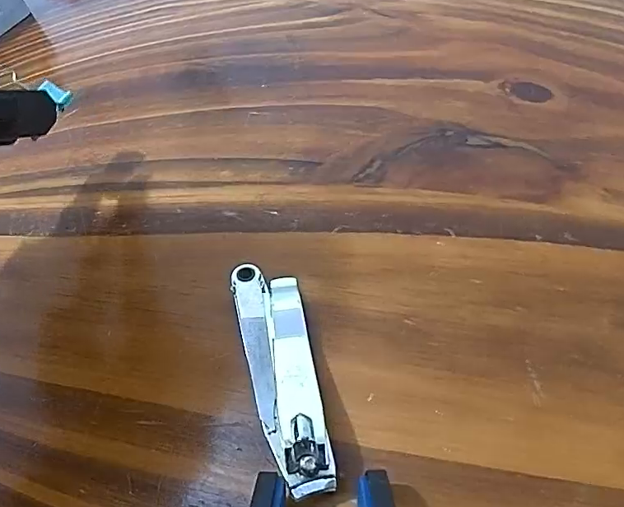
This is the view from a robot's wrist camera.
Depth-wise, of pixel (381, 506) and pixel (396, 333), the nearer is pixel (381, 506).
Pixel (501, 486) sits 11.4 cm from the camera.
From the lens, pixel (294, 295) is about 15.2 cm away.
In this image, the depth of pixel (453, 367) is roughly 13.5 cm.
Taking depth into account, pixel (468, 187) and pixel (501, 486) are 10.0 cm apart.
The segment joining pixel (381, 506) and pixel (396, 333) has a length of 5.9 cm.
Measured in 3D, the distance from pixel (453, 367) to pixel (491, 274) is 3.4 cm.
